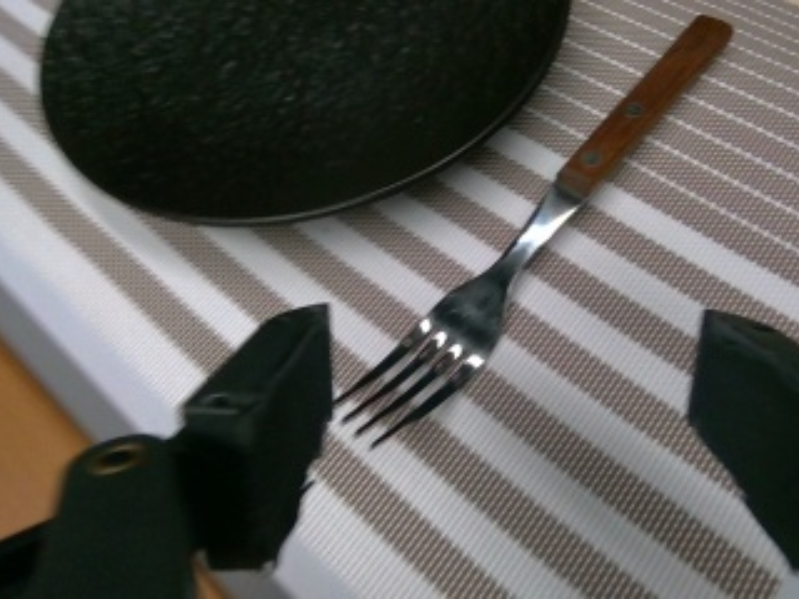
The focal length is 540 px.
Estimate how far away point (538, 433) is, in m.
0.160
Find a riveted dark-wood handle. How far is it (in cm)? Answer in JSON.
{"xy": [702, 38], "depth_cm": 20.5}
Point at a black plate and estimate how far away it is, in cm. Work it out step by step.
Location: (255, 111)
Opposite edges: (46, 112), (513, 112)
Size in the image = 513 - 46 = 467 px
Actual size: about 17.3 cm
Depth = focal length * actual size / size in the image = 540 * 17.3 / 467 = 20.0 cm
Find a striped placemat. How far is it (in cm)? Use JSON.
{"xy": [780, 215], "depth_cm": 18.1}
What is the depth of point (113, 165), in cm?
18.9
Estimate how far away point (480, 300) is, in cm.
17.6
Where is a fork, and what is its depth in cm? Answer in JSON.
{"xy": [435, 360], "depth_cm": 17.1}
